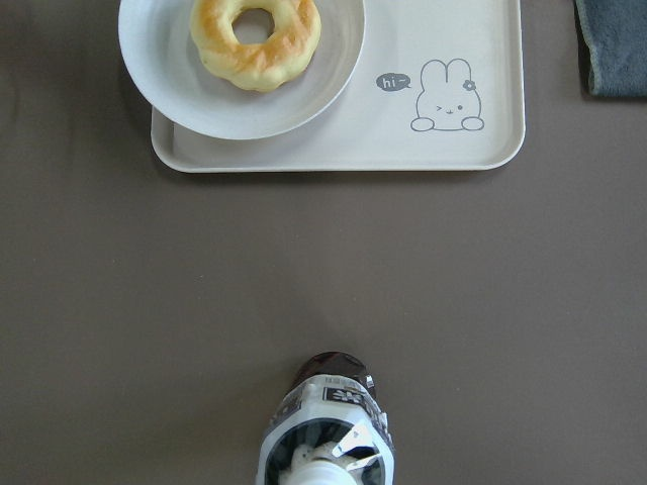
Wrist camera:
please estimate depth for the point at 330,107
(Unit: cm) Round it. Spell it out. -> Forty centimetres
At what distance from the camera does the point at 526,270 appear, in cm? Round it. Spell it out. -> Thirty-seven centimetres
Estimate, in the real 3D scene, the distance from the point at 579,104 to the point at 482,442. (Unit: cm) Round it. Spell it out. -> Twenty-eight centimetres
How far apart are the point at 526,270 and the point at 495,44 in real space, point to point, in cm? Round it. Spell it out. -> Nineteen centimetres
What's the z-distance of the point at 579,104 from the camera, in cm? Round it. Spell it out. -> Thirty-nine centimetres
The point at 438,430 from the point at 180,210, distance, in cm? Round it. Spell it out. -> Twenty-eight centimetres
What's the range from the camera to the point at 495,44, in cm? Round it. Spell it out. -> Thirty-nine centimetres
